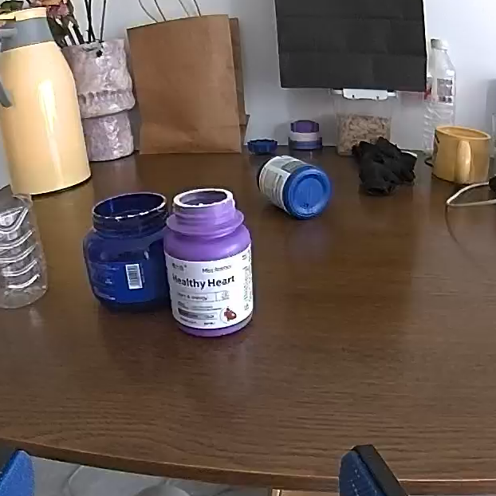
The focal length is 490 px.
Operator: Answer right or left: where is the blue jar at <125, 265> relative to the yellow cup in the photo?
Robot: left
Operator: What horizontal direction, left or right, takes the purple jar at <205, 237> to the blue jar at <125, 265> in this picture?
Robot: left
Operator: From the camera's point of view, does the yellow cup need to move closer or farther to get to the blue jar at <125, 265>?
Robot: closer
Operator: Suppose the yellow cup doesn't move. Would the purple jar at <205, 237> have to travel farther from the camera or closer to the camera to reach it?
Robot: farther
